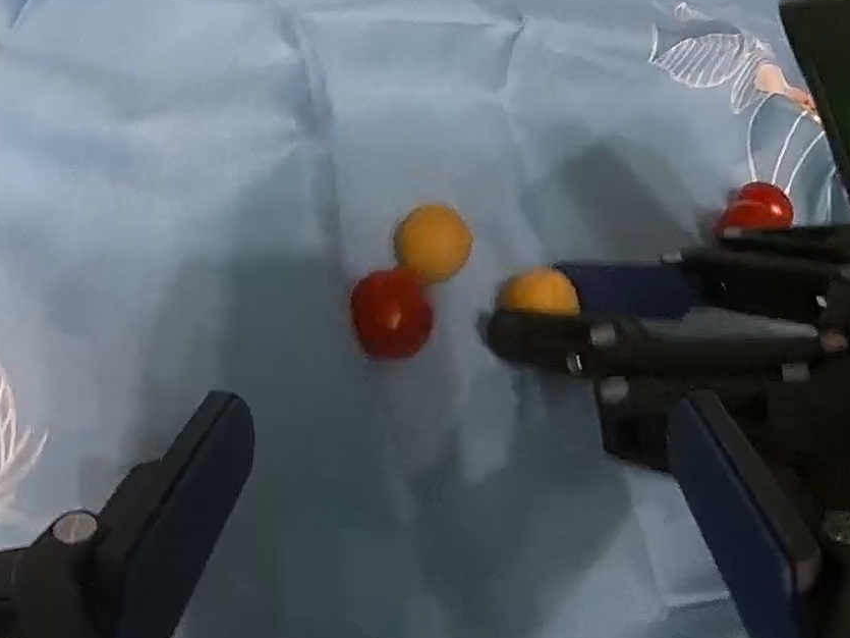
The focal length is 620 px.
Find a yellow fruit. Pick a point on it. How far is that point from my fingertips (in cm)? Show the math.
Where the fingertips would meet: at (469, 398), depth ≈ 13.1 cm
Yellow fruit: at (541, 290), depth ≈ 20.2 cm
Ahead = object depth − fingertip depth = 20.2 − 13.1 = 7.1 cm
Right of the fingertips ≈ 2.3 cm
Down from the fingertips ≈ -1.7 cm
Straight-line distance = √(ahead² + right² + down²) = √(7.1² + 2.3² + (-1.7)²) = 7.7 cm
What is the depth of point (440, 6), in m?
0.262
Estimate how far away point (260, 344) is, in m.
0.172
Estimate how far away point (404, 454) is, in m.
0.173
